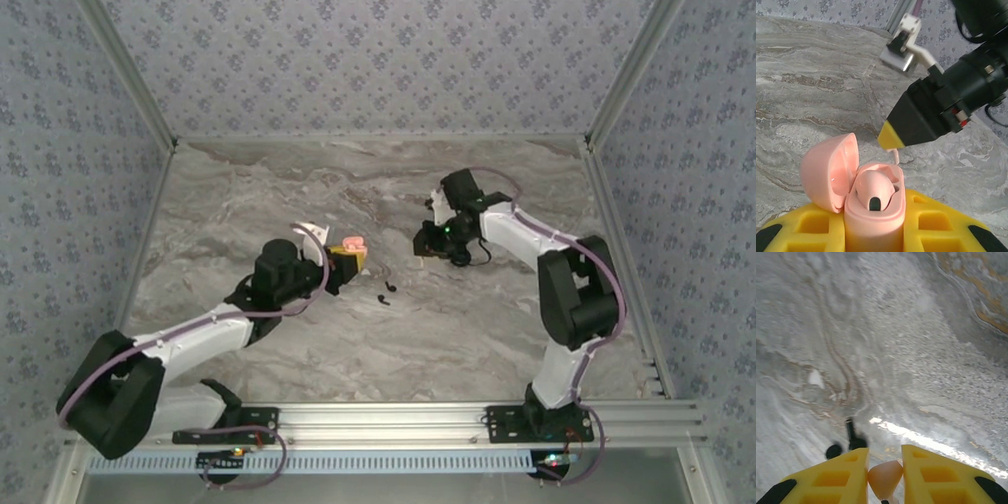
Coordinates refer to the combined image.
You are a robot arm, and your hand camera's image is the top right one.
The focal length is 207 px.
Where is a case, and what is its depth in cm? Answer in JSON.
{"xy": [875, 212], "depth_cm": 6.2}
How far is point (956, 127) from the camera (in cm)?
19.8
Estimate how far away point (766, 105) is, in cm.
30.0
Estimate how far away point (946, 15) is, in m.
0.672
